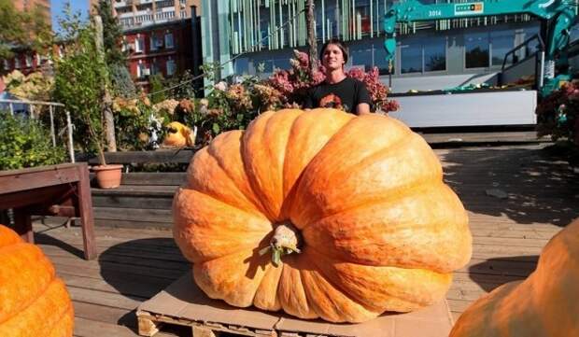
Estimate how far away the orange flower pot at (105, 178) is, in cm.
414.8
